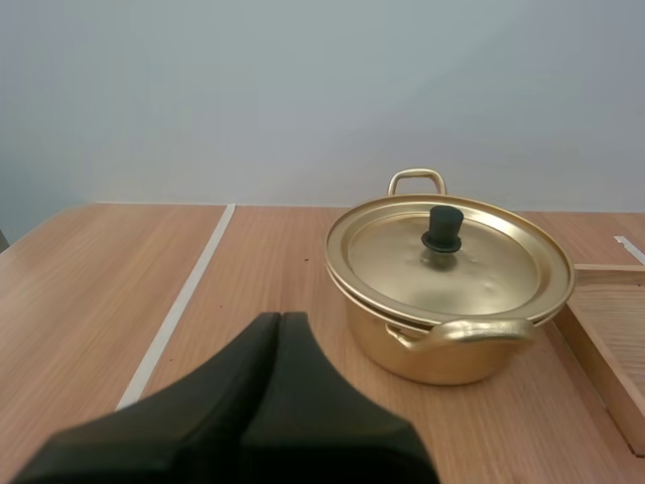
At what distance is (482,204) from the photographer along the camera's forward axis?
33.5 centimetres

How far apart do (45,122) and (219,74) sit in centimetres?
21.8

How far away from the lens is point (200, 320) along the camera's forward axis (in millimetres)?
323

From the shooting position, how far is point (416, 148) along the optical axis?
1.479 ft

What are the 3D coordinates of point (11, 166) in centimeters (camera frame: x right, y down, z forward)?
(-39.5, -9.2, 48.2)

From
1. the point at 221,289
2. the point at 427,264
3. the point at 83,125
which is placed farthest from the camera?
the point at 83,125

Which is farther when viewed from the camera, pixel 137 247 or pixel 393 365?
pixel 137 247

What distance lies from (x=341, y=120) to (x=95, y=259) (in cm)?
29.7

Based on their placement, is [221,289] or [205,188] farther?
[205,188]

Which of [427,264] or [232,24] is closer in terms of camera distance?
[427,264]

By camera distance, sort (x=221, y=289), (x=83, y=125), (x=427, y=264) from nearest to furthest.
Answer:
(x=427, y=264)
(x=221, y=289)
(x=83, y=125)

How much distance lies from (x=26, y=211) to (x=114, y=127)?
19.1 centimetres

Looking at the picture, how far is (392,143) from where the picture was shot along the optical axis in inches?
17.69

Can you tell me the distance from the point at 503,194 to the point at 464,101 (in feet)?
0.42

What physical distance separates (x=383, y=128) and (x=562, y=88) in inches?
7.52

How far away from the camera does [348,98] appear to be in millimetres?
424

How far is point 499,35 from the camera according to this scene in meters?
0.39

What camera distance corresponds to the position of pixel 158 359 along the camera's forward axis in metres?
0.29

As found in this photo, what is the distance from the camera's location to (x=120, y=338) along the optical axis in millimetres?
305

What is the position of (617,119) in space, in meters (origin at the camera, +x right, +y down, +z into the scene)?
(0.313, -0.132, 0.422)

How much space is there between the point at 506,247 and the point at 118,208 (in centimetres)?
45.0

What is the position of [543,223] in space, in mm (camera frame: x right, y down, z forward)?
(252, -21, 459)

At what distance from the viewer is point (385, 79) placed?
1.351 feet
